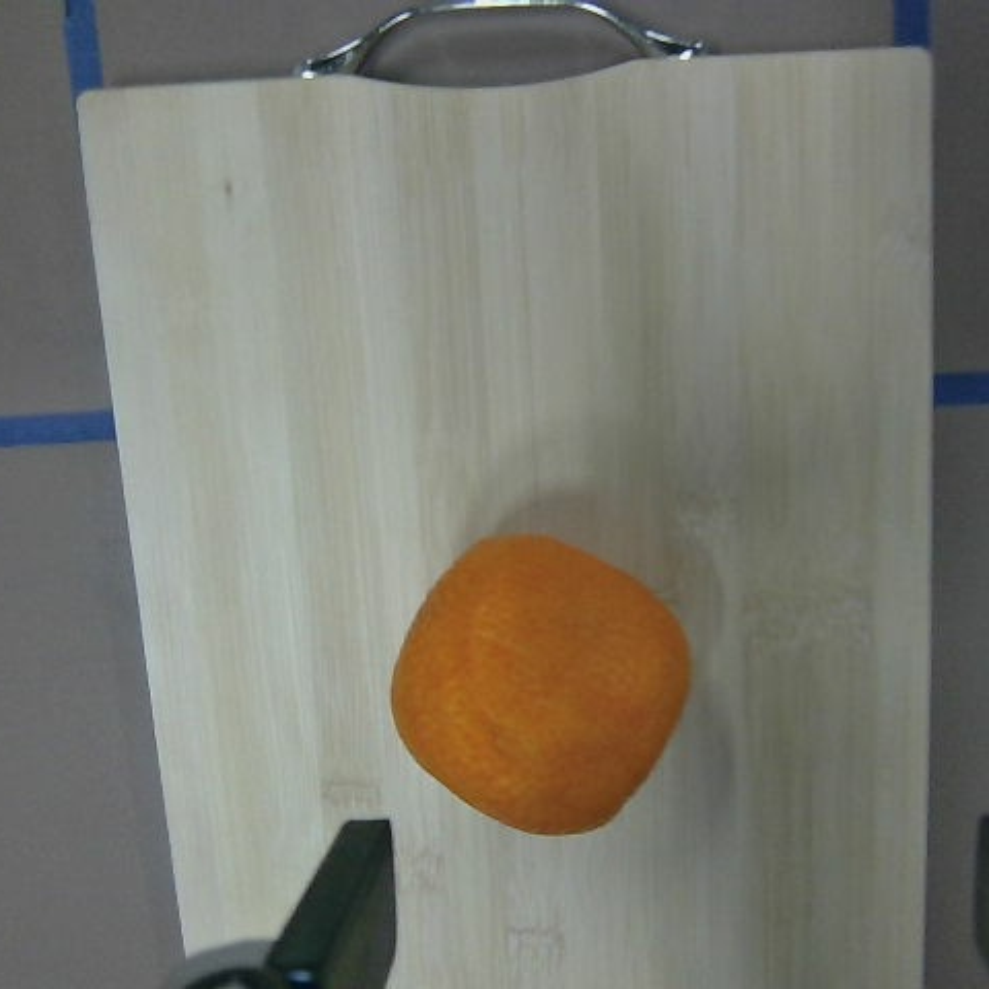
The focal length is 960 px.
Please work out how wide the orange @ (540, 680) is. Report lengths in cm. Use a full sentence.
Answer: The breadth of the orange @ (540, 680) is about 6.8 cm.
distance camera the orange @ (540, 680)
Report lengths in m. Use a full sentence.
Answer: Along the camera's viewing axis, the orange @ (540, 680) is 0.220 m out.
